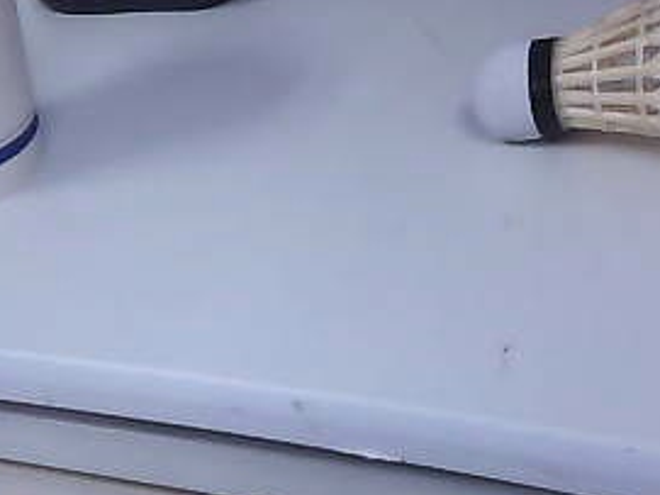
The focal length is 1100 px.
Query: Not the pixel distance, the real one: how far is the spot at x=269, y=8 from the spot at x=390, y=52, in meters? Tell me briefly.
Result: Approximately 0.069 metres.
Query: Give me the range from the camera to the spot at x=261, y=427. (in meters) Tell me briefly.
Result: 0.255 metres from the camera.
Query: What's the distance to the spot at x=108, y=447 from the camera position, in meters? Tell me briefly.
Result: Roughly 0.291 metres from the viewpoint.
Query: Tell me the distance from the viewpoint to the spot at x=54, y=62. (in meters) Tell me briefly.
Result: Roughly 0.424 metres.
